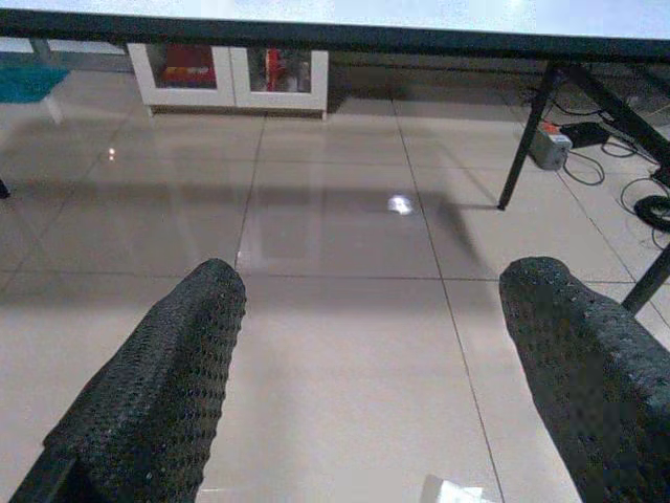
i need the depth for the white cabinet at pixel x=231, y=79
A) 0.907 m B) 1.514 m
B
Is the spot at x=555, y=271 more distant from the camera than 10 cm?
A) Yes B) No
B
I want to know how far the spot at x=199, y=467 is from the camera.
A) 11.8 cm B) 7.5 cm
B
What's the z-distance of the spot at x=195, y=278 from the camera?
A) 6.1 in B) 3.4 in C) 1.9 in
B
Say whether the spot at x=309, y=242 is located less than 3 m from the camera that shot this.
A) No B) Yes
B
